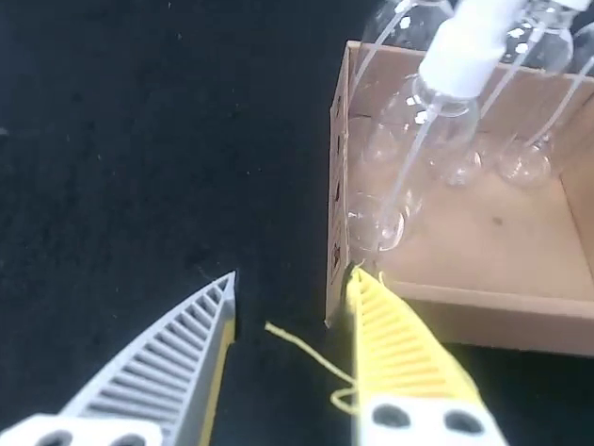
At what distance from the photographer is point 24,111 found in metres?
0.252

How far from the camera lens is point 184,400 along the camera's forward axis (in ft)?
0.274

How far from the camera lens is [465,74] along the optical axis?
0.140 m

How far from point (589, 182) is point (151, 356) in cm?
25.9

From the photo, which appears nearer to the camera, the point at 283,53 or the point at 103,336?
the point at 103,336

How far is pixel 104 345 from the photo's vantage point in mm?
187

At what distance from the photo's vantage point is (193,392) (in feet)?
0.282

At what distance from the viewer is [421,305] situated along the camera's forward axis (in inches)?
6.43

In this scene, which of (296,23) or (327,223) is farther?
(296,23)

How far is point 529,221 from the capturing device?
252mm

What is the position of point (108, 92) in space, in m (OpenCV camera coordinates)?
(-0.119, -0.082, 0.268)

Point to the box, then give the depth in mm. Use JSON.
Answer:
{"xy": [484, 234], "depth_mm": 243}

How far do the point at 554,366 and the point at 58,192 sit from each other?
0.265m

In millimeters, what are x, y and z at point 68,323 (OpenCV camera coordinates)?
(-102, 45, 190)

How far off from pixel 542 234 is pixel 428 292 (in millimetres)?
128

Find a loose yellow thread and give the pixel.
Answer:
(309,351)

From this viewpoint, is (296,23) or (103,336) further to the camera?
(296,23)

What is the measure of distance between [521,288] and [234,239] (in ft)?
0.497

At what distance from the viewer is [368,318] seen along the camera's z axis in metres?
0.111
